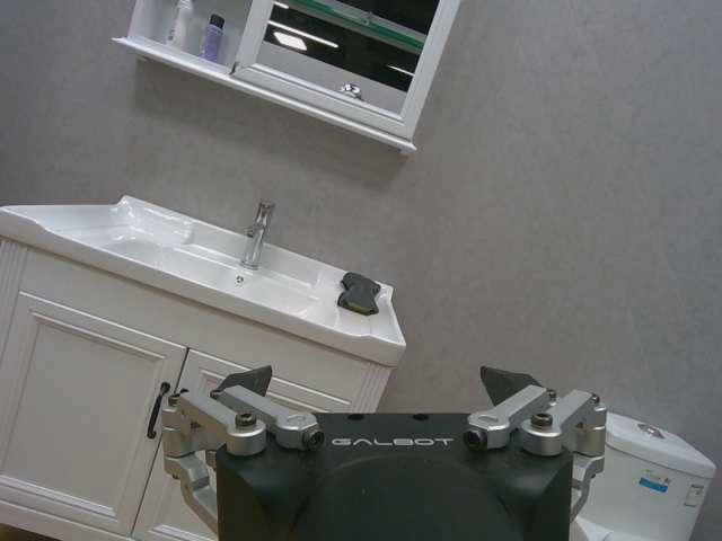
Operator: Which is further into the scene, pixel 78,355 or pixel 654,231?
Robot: pixel 654,231
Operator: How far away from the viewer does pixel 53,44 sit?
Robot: about 118.3 cm
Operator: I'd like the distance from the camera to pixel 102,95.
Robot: about 120.4 cm
